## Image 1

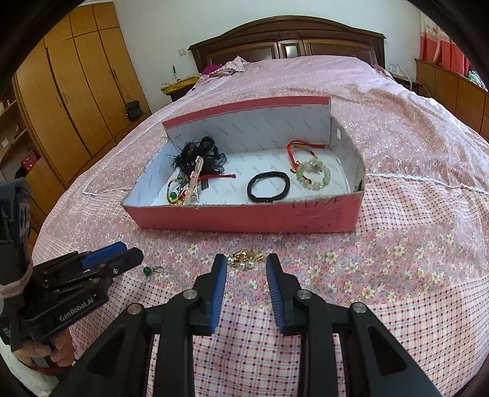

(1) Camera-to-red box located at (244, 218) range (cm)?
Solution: 16.8
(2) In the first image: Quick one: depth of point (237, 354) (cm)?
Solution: 11.0
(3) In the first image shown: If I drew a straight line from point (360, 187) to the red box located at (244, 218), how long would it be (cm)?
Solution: 10.6
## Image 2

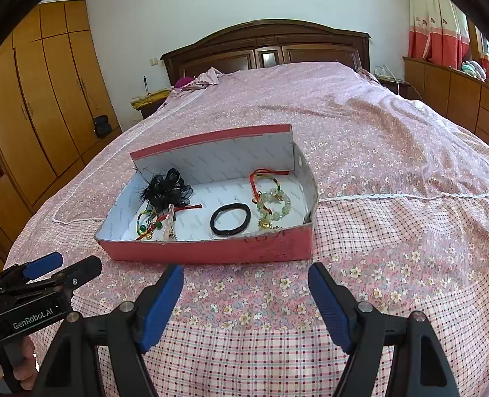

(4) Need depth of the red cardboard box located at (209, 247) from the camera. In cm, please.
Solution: 19.2
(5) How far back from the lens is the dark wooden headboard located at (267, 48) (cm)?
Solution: 152.7
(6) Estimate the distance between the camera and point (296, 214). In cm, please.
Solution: 24.8
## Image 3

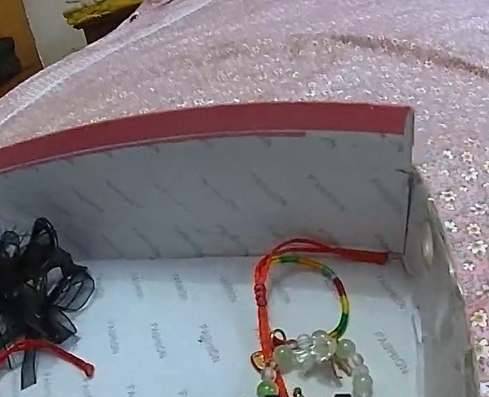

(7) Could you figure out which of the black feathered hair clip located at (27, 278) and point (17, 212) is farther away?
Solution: point (17, 212)
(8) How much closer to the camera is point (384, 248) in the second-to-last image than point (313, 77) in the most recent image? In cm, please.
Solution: 26.1
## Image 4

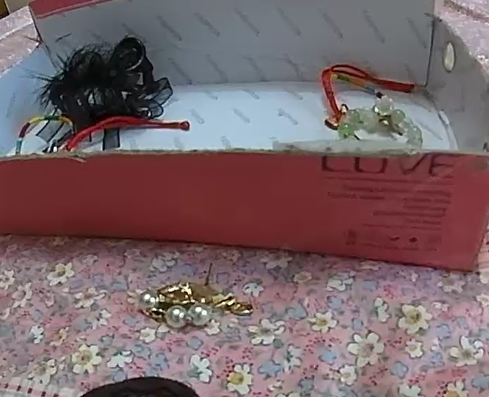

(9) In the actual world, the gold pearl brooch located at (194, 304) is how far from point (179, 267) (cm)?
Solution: 2.0
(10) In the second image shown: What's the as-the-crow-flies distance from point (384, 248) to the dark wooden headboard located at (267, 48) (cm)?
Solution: 197.4
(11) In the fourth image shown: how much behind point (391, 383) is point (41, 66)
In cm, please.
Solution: 18.4
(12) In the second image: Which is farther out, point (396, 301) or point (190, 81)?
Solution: point (190, 81)
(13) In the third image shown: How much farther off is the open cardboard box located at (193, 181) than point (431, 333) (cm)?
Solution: 6.1
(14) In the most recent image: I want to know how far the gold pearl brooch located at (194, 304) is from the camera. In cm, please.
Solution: 15.0
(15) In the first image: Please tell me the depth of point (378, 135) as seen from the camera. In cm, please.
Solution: 25.7
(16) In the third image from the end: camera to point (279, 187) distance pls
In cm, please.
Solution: 29.2
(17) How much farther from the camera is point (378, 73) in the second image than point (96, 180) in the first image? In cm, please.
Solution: 100.2
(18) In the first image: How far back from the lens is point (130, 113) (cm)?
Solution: 171.9
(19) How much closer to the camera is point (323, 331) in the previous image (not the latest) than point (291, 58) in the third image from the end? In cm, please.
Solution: 136.1
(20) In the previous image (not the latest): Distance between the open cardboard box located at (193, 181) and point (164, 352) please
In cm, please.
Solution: 8.0
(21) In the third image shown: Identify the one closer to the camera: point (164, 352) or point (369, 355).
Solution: point (369, 355)
